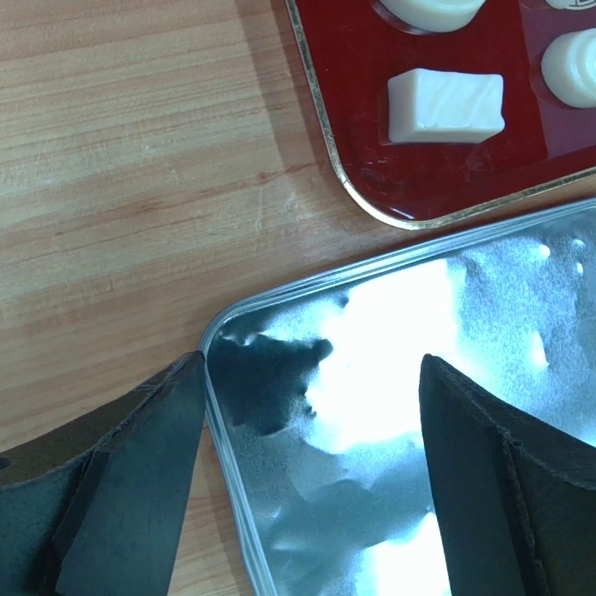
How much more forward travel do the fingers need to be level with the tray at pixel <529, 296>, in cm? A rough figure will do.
5 cm more.
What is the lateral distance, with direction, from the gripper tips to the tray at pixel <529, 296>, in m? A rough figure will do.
Looks like 0.08 m right.
